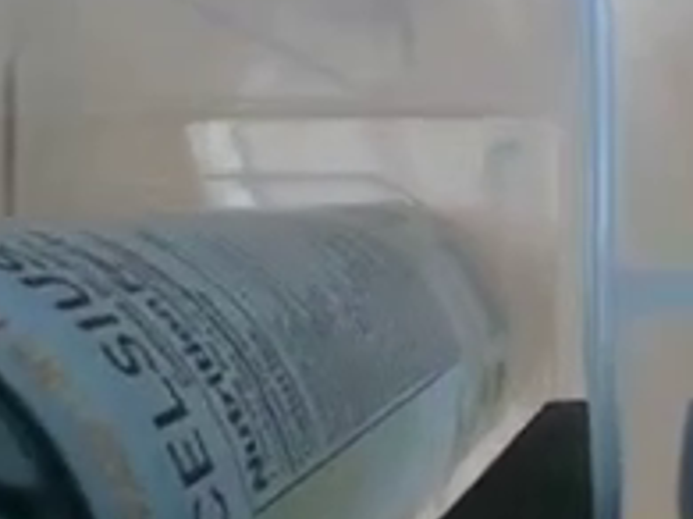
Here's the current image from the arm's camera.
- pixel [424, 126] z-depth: 0.231 m.
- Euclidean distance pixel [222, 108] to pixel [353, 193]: 0.032 m.
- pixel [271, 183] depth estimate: 0.241 m.
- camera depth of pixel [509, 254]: 0.227 m.
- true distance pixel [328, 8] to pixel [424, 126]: 0.031 m.
